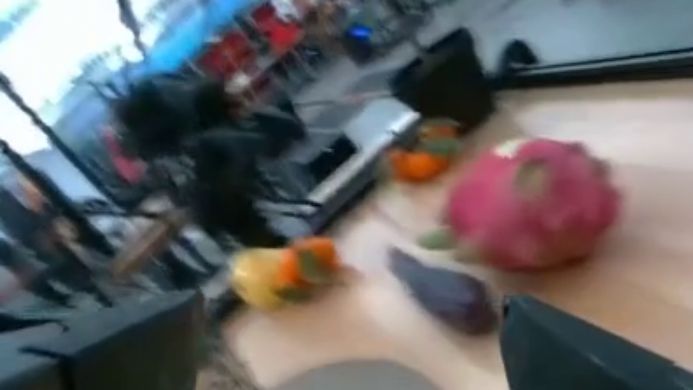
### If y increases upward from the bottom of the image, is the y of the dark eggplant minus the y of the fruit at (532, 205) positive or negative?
negative

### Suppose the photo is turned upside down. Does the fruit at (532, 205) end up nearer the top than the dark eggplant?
no

